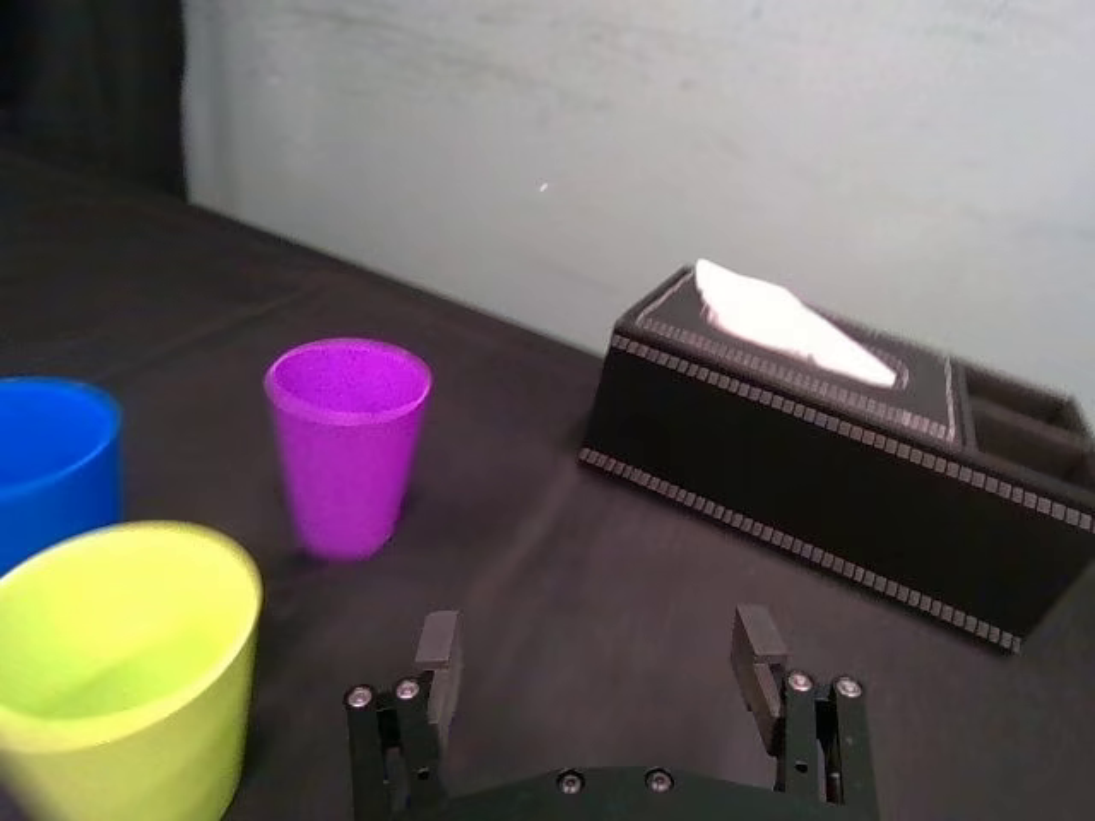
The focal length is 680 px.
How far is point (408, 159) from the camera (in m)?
0.821
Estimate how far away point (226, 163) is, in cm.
94.6
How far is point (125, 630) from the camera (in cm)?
19.0
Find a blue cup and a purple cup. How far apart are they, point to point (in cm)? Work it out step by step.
Blue cup: at (59, 426), depth ≈ 24.1 cm
Purple cup: at (348, 397), depth ≈ 31.5 cm
Gap in the image plane ≈ 8.3 cm
Depth gap = 31.5 - 24.1 = 7.4 cm
Total distance = sqrt(gap in the image plane^2 + depth gap^2) = sqrt(8.3^2 + 7.4^2) = 11.1 cm
